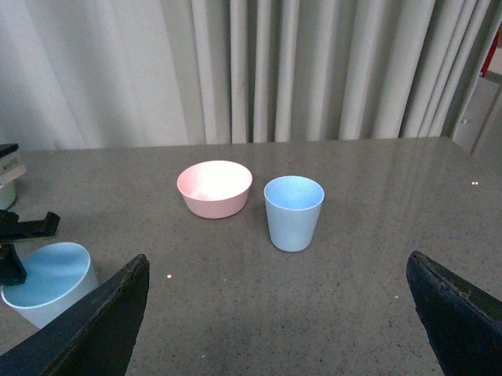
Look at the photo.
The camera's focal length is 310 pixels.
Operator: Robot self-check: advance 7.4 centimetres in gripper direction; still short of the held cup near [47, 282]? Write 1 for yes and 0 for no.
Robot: 1
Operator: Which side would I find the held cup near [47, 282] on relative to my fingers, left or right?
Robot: left
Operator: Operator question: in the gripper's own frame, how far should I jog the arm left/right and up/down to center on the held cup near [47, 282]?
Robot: 22.8 centimetres to the left, 18.2 centimetres down
